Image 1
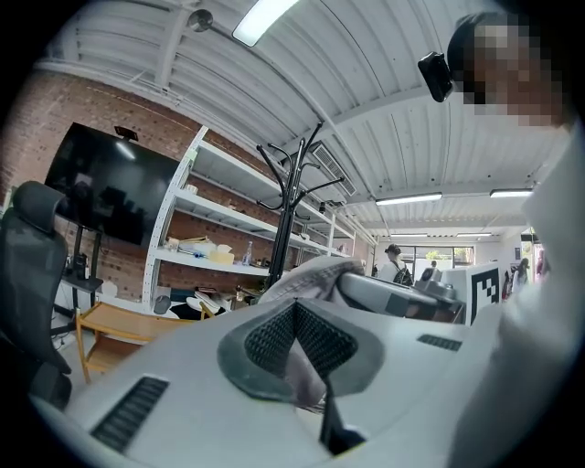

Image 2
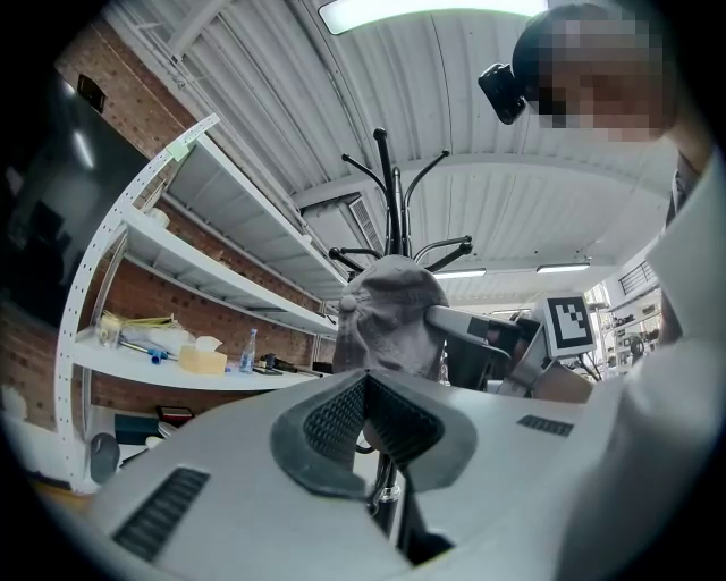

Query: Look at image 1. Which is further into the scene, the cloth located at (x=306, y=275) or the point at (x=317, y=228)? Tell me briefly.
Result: The point at (x=317, y=228), by depth.
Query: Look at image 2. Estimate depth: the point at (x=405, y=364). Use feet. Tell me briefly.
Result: Its depth is about 0.6 feet.
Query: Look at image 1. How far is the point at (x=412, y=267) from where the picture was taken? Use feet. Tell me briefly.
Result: 15.4 feet, roughly.
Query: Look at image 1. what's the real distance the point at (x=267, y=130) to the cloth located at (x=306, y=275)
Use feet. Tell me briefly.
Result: ~7.5 feet
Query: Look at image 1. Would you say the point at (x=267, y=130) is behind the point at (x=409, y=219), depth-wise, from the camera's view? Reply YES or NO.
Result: NO
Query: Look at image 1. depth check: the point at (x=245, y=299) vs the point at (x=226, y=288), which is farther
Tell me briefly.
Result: the point at (x=226, y=288)
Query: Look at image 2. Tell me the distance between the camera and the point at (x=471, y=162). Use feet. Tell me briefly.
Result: That's 3.8 feet.
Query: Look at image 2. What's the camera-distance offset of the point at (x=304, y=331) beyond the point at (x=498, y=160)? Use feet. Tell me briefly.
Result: Roughly 2.7 feet farther from the camera.
